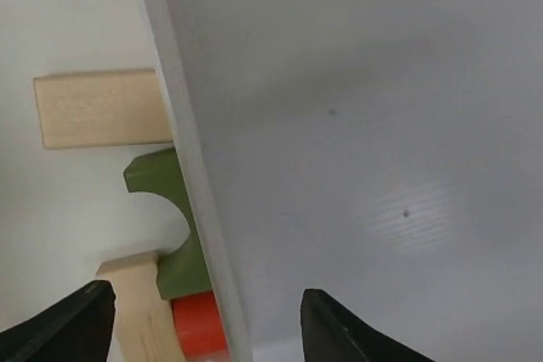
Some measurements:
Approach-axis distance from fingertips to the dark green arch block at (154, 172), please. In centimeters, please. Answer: 7.4
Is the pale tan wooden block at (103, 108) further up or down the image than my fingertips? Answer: up
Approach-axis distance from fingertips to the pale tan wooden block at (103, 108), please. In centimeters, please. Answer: 9.8
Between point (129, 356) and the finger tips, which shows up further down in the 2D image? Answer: point (129, 356)
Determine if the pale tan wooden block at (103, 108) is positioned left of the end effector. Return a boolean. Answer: true
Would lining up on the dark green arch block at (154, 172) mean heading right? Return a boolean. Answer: false
